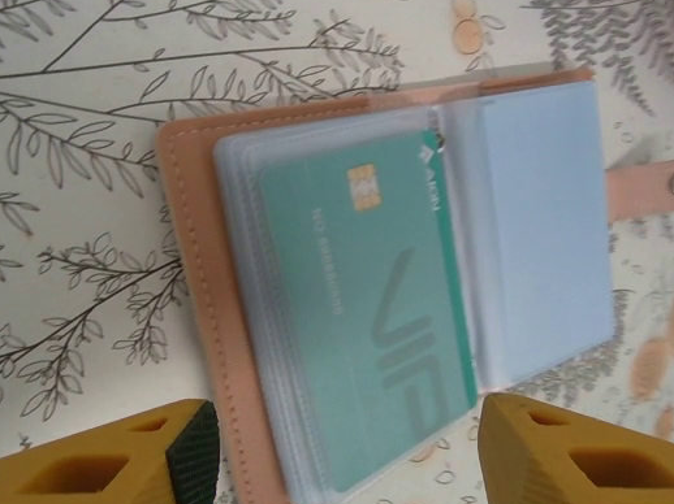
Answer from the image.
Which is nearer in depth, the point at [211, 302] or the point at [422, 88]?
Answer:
the point at [211, 302]
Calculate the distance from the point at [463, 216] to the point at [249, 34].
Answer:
approx. 85 millimeters
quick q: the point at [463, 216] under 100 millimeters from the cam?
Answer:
no
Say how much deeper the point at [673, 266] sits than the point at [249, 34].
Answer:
approx. 123 millimeters
